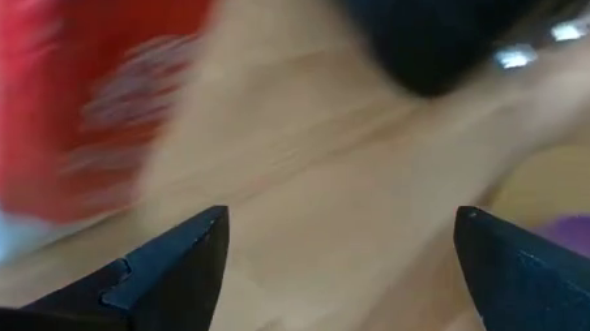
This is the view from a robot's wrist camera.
point [497, 207] depth: 27.8 cm
depth reading for point [441, 250]: 24.6 cm
lens-to-point [193, 253] distance: 8.0 cm
range point [379, 308] to point [244, 123]: 11.9 cm
point [244, 123] depth value: 23.1 cm
point [379, 308] depth: 21.3 cm
estimated depth of point [170, 254]: 7.7 cm
point [137, 313] camera depth: 6.1 cm
